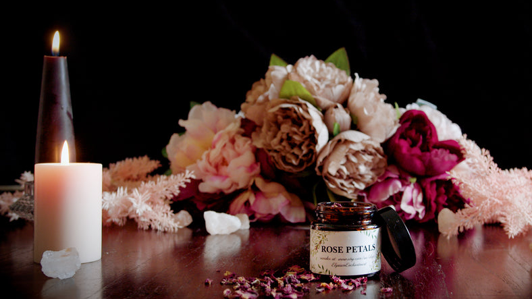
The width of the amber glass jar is 0.065 m.
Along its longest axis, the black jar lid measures 0.062 m.
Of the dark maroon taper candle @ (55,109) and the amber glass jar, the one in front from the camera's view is the amber glass jar.
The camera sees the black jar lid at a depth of 0.676 m.
